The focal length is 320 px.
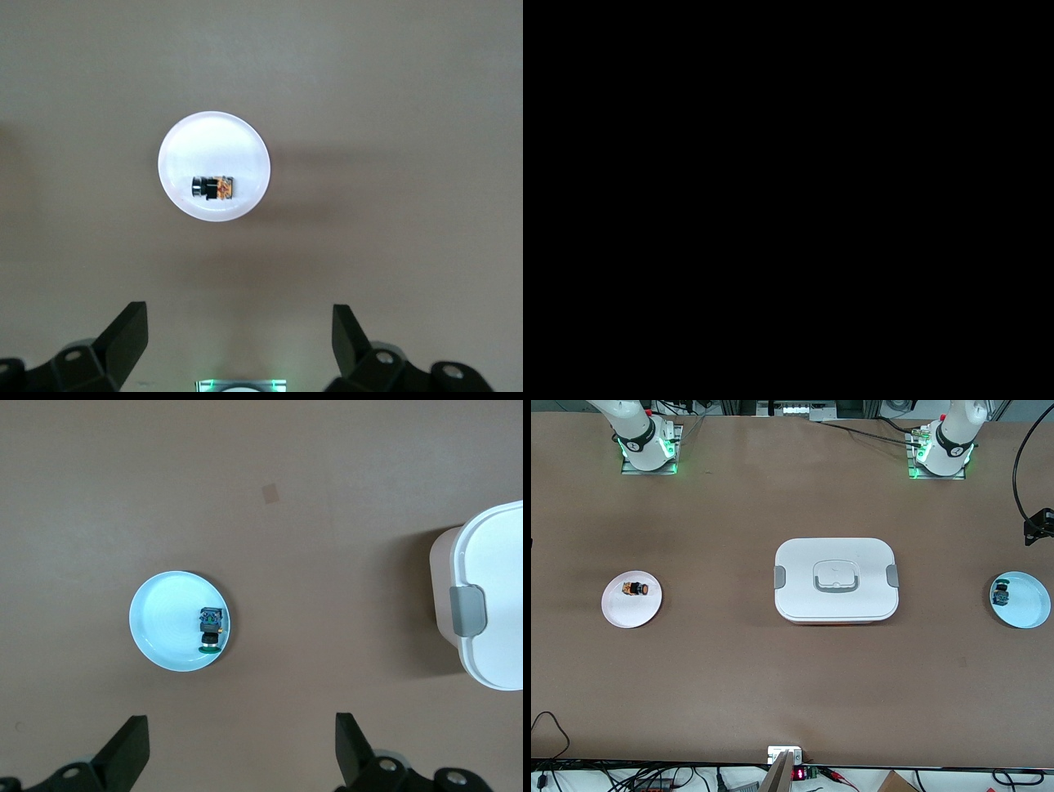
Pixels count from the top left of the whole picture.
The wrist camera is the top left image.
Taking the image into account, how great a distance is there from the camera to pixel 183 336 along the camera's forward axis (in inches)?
24.97

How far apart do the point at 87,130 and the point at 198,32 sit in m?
0.241

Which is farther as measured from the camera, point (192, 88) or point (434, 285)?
point (434, 285)

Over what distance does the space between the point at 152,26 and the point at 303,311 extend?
56.1 cm

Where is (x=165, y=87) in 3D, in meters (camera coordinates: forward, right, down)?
(0.501, -0.156, -0.176)

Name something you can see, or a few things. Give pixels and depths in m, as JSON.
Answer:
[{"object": "switch", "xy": [213, 188], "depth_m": 0.518}]

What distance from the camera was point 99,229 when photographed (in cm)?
56.9

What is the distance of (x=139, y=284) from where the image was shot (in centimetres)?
60.1

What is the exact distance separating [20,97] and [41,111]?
3.5cm

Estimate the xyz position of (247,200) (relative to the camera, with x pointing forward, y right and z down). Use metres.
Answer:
(0.547, -0.027, 0.006)

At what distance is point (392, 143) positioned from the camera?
527 mm

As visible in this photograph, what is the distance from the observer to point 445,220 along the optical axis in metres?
0.566

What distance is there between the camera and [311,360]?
65.1cm

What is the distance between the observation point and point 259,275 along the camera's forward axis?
595 mm

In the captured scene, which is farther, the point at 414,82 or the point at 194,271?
the point at 194,271

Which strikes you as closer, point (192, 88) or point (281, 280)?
point (192, 88)

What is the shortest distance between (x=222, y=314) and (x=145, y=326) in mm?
495

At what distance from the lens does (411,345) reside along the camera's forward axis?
64.2 centimetres
